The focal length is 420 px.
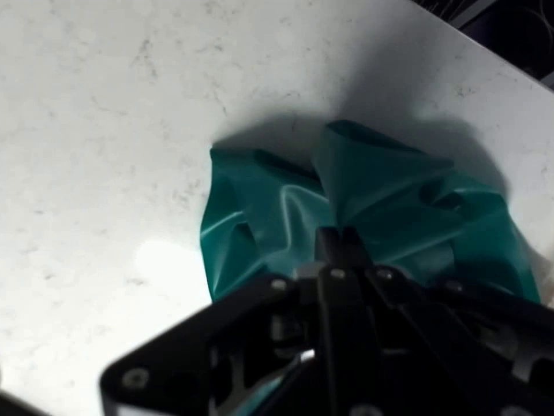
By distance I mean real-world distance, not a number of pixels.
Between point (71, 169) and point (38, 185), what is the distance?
3.3 centimetres

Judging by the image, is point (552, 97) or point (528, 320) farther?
point (552, 97)

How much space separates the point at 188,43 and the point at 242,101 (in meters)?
0.048

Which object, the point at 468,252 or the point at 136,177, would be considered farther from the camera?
the point at 136,177

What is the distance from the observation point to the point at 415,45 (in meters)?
0.250

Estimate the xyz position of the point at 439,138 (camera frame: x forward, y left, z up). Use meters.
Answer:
(0.269, -0.101, 0.043)

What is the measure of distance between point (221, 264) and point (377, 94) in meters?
0.151

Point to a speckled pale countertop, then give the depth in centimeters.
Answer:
(59, 144), 29.7 centimeters

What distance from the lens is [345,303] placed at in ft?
0.349

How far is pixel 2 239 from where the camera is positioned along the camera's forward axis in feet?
1.092

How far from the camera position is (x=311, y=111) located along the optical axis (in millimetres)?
270

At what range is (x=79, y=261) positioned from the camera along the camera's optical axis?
332 mm

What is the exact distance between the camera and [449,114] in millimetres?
263

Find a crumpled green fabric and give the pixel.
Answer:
(377, 213)

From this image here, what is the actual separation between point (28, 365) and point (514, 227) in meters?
0.418

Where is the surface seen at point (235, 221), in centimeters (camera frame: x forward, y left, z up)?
(28.1, 2.8, -0.9)

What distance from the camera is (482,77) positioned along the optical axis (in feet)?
0.832

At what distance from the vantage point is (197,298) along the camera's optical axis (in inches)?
13.08
